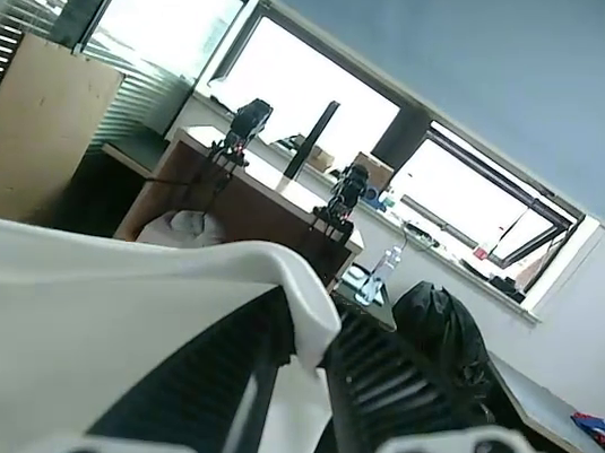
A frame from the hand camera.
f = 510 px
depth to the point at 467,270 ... 245 cm
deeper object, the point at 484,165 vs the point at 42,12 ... the point at 484,165
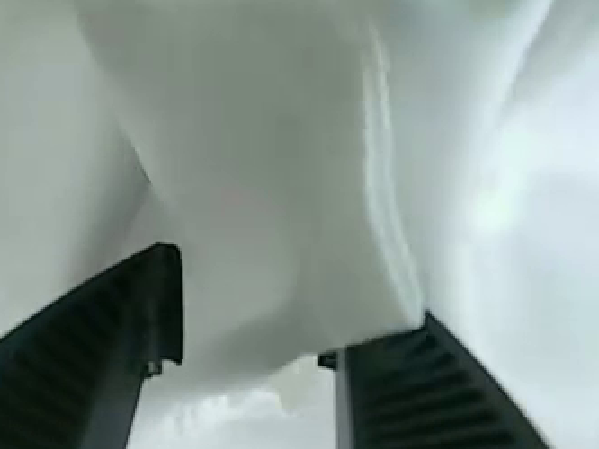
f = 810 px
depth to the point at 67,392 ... 10 cm
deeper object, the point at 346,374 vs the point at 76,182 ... the point at 76,182
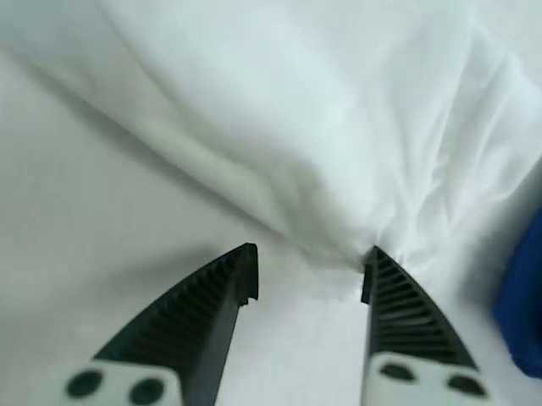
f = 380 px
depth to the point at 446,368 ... 8 cm
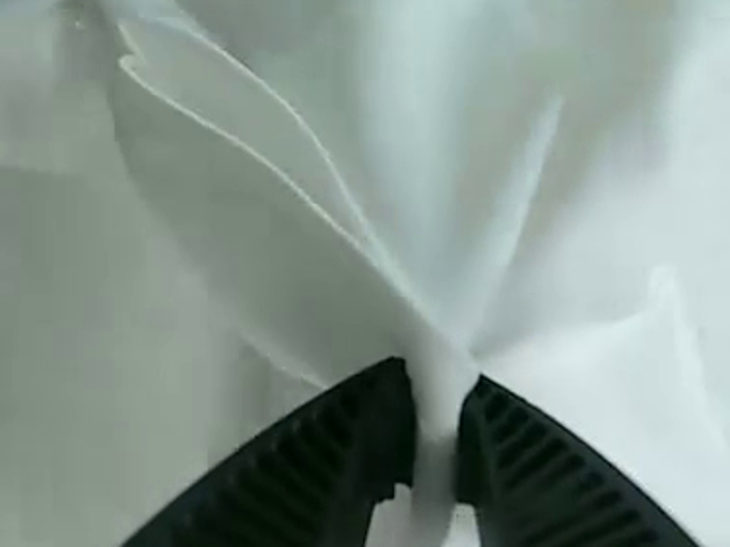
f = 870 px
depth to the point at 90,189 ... 24 cm
